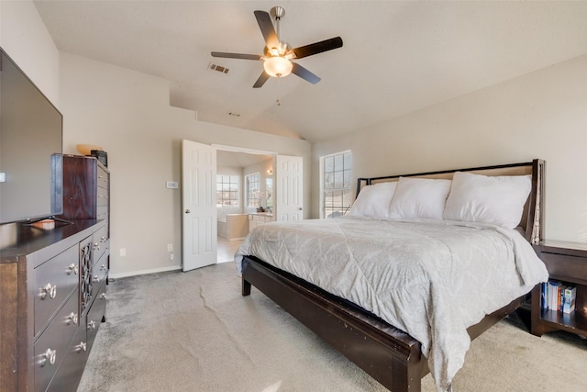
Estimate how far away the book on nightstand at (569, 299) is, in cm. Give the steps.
Opposite edges: (570, 286), (567, 313)
Real size ~ 21.8 cm
Apparent size = sqrt((570 - 567)**2 + (313 - 286)**2) = 27 px
Focal length ~ 240 px
Distance = focal length * real size / apparent size = 240 * 21.8 / 27 = 193.8 cm
